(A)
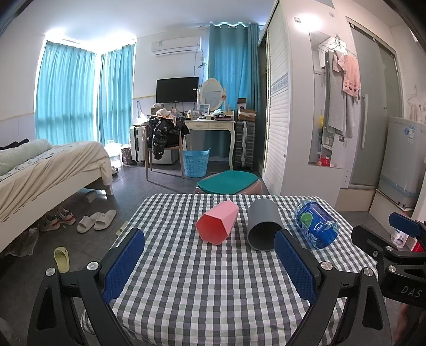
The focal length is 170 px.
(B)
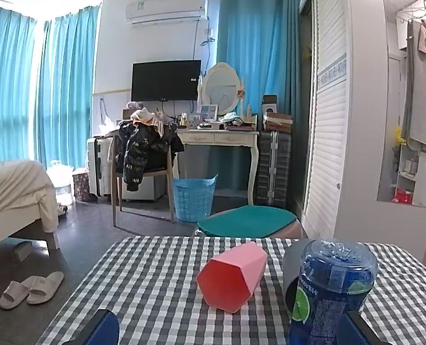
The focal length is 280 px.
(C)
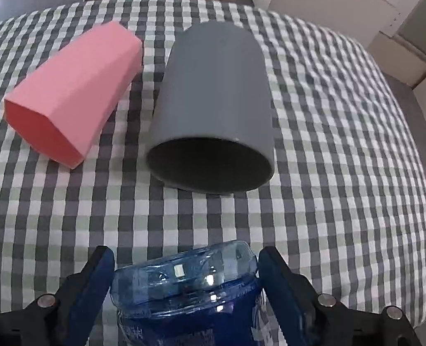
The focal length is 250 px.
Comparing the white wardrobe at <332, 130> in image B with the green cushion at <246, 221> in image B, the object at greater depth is the white wardrobe.
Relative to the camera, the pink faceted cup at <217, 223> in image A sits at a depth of 30.2 centimeters.
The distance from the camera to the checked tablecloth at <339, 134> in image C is 22.3 centimeters.
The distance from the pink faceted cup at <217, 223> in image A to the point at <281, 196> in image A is 29.1 centimeters.
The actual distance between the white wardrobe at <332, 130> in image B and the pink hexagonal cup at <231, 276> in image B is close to 141.3 centimeters.
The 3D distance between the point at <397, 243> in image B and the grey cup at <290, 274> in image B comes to 130.8 centimeters.
